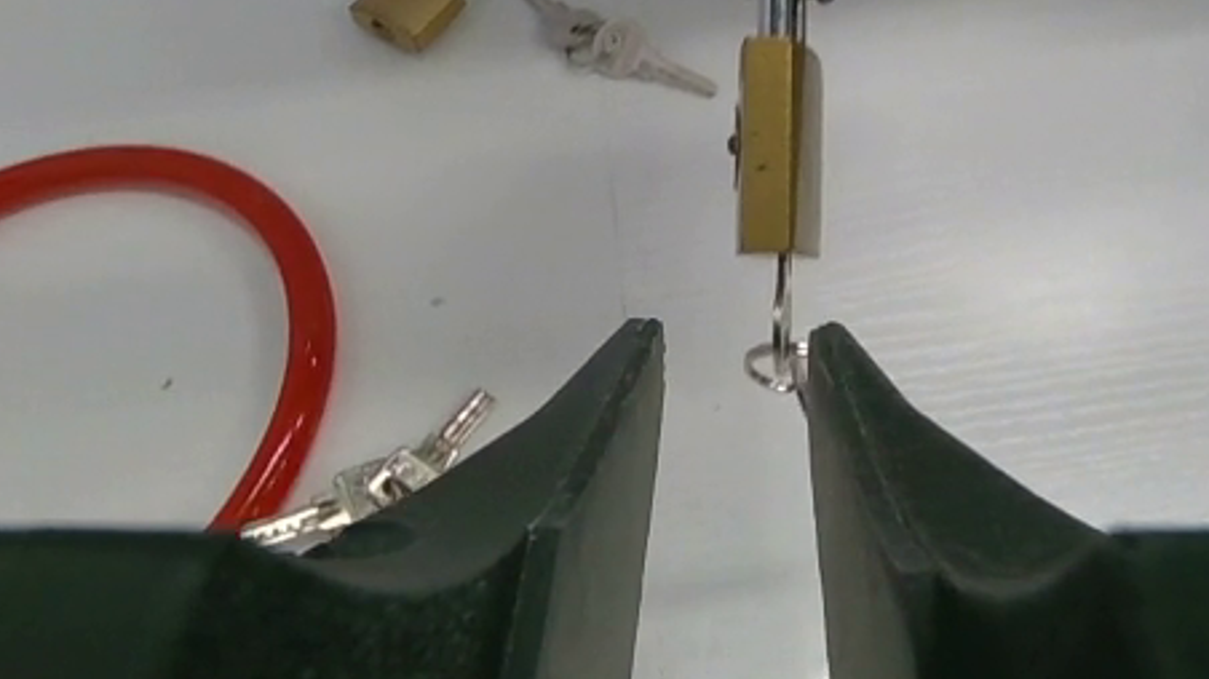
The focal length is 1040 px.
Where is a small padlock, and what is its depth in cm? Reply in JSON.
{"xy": [413, 4], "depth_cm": 35.5}
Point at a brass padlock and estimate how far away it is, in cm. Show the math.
Position in the image: (777, 70)
Edges: (777, 255), (781, 36)
Apparent size = sqrt((781 - 777)**2 + (255 - 36)**2) = 219 px
Actual size ~ 3.2 cm
Depth = focal length * actual size / apparent size = 1040 * 3.2 / 219 = 15.2 cm
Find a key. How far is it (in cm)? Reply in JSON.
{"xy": [621, 49], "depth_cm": 35.1}
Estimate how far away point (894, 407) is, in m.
0.111
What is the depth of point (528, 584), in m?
0.066
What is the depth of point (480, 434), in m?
0.286
